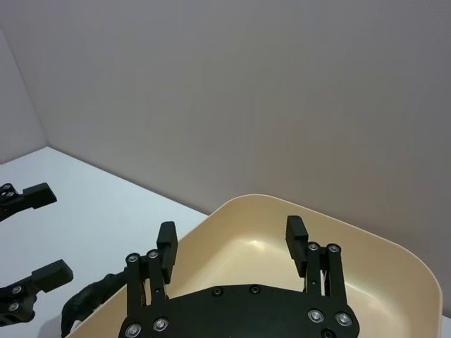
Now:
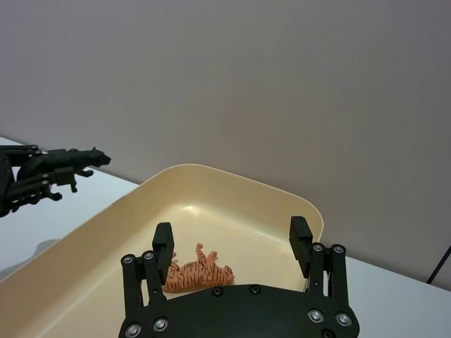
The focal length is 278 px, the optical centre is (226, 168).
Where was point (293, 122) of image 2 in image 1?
[395, 153]
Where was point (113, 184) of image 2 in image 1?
[169, 208]
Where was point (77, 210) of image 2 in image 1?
[133, 238]
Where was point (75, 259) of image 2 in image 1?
hidden
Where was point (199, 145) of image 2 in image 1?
[268, 173]
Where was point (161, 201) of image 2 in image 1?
[224, 235]
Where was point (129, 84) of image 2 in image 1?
[191, 105]
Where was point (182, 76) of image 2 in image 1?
[254, 96]
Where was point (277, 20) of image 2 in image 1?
[386, 28]
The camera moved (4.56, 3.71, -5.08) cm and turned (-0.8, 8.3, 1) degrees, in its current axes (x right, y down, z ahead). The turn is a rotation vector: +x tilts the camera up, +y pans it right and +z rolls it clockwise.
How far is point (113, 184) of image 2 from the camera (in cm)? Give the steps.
Same point in image 1: (169, 208)
Lens distortion: small
Without the rotation = (169, 208) rotated by (0.8, -8.3, -1) degrees = (126, 207)
Parallax in y = 207 − 184 = 23 px
Pixels from centre = 207 − 168 = 39 px
Depth = (focal length × move down − pixels from centre × move ahead) ÷ parallax = (278 × 3.71 − 39 × (-5.08)) ÷ 23 = (1031.38 − (-198.12)) ÷ 23 = 1229.5 ÷ 23 = 53.5 cm
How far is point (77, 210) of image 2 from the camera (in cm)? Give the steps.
Same point in image 1: (133, 238)
Lens distortion: small
Without the rotation = (133, 238) rotated by (0.8, -8.3, -1) degrees = (87, 240)
Parallax in y = 240 − 210 = 30 px
Pixels from centre = 240 − 168 = 72 px
Depth = (focal length × move down − pixels from centre × move ahead) ÷ parallax = (278 × 3.71 − 72 × (-5.08)) ÷ 30 = (1031.38 − (-365.76)) ÷ 30 = 1397.14 ÷ 30 = 46.6 cm
